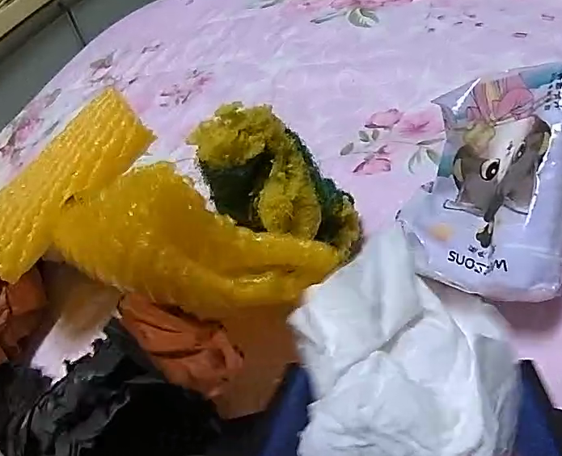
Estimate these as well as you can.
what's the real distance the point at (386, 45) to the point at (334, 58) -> 0.032 m
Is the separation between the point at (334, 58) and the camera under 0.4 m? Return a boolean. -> true
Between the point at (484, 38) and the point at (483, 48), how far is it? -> 0.014 m
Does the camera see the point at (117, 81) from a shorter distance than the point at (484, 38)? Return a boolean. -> false
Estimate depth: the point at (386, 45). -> 0.273 m
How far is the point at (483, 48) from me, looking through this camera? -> 0.239 m
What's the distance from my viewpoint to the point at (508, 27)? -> 0.249 m
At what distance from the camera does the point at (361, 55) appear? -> 0.274 m
